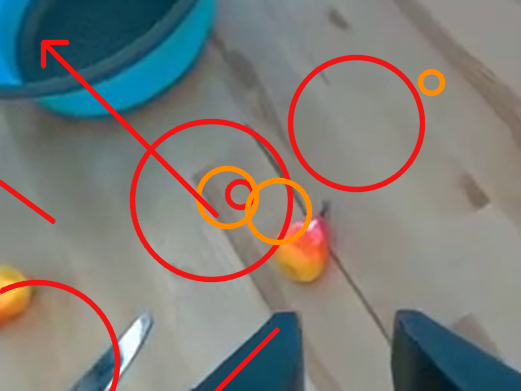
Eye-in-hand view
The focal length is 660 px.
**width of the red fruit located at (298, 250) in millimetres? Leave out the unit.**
29

